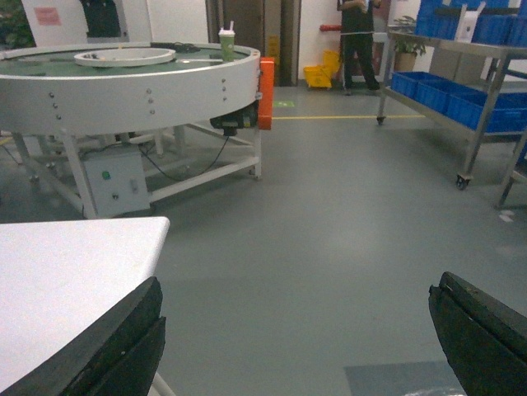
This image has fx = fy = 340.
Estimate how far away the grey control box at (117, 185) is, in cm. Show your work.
True size: about 33.2 cm
Edges: (109, 147), (123, 212)
Apparent size = sqrt((123 - 109)^2 + (212 - 147)^2) = 66 px
Distance from the camera = focal length * true size / apparent size = 340 * 33.2 / 66 = 171.0 cm
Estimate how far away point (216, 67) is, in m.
1.617
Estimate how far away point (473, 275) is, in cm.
160.5
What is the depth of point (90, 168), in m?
1.554
